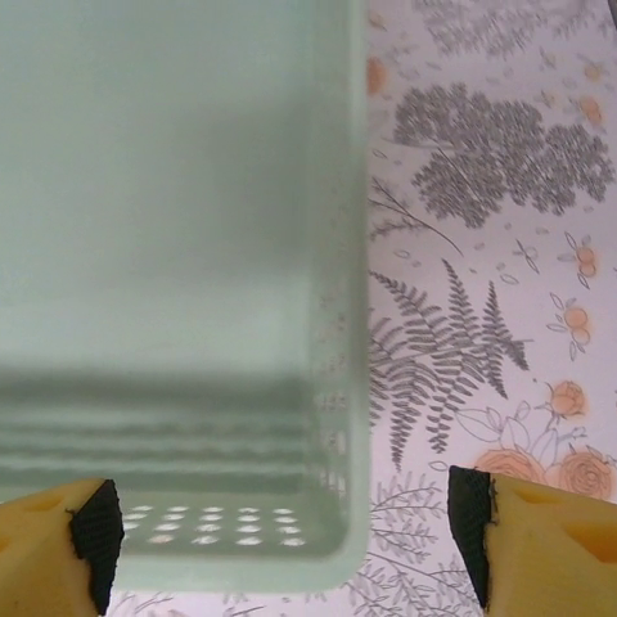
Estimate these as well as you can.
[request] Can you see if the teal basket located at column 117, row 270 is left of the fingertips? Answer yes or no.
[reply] Yes.
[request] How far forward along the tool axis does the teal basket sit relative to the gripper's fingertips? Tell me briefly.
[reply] 168 millimetres or so.
